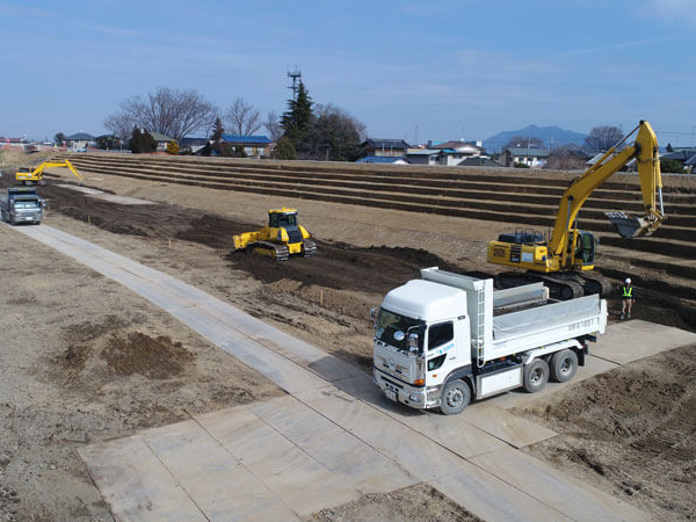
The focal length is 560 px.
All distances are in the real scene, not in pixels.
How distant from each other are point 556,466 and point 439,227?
24.5 meters

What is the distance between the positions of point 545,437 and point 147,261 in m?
21.3

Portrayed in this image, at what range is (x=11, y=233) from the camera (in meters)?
34.5

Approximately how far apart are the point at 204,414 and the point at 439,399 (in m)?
5.01

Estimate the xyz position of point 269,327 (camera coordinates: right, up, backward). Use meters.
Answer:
(-2.49, -2.12, -17.93)

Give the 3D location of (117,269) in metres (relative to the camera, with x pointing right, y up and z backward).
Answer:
(-10.40, -0.39, -25.39)

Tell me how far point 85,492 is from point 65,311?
433 inches

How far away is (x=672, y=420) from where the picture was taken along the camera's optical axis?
12.4 meters

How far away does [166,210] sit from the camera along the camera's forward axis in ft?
152

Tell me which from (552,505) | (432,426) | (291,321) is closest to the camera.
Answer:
(552,505)

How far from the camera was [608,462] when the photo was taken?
1057 centimetres

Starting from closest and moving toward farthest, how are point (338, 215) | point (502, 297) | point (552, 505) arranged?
point (552, 505) < point (502, 297) < point (338, 215)

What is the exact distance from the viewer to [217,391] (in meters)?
13.3

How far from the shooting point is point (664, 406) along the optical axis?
42.5 feet

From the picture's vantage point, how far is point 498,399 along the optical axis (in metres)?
13.0

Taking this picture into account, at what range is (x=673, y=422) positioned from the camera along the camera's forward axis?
12268 millimetres

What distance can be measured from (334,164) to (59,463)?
162ft

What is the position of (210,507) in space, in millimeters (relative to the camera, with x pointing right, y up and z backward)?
(-2197, -3939, -9001)

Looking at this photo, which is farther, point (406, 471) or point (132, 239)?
point (132, 239)

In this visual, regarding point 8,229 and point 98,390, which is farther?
point 8,229

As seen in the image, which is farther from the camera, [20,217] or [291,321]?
[20,217]

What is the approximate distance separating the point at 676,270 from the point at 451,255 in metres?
10.3

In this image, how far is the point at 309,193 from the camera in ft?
158
